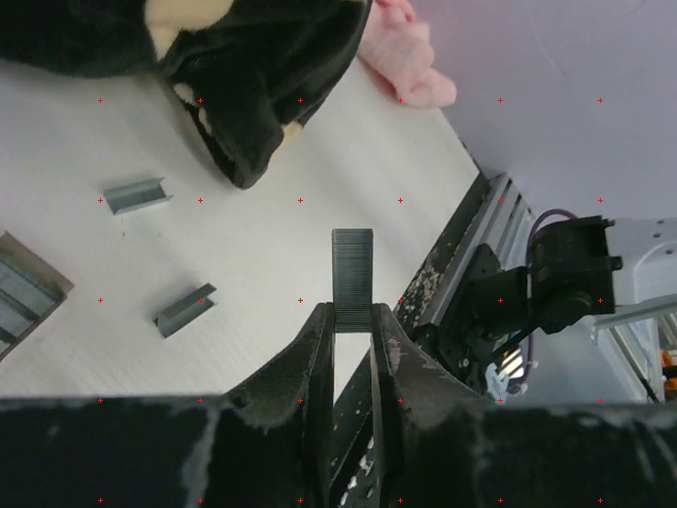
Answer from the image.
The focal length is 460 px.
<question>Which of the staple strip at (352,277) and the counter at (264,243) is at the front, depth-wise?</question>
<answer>The staple strip.</answer>
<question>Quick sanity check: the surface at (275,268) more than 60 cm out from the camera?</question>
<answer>No.</answer>
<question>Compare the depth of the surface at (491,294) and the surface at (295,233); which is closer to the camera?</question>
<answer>The surface at (295,233).</answer>
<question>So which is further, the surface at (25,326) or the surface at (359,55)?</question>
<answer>The surface at (359,55).</answer>
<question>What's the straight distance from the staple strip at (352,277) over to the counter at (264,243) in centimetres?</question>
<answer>19.6 cm.</answer>
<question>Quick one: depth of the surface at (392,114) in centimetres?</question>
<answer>52.4 cm.</answer>
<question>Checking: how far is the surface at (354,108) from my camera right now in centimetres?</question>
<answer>47.3 cm.</answer>
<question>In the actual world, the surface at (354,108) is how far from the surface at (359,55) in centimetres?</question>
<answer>8.9 cm.</answer>
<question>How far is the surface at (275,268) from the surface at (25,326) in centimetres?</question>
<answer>15.3 cm.</answer>
